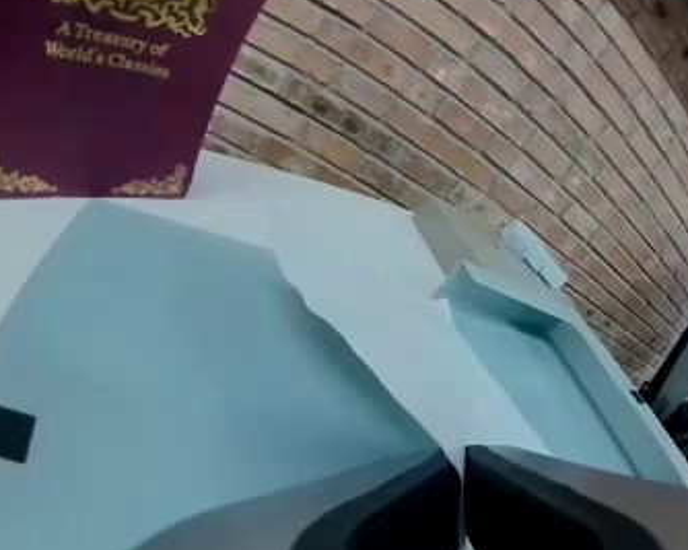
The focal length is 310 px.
### By what amount is the point at <639, 349> deeper than the point at <573, 398>? Round it. Reply in plain English.
The point at <639, 349> sits 0.50 m further back.

### Is the point at <357, 419> more distant from the camera than 0.4 m? Yes or no?
no

### I want to know how far the point at <497, 110> is from the camera. Round it. Reply in plain English.
I'd estimate 0.49 m.

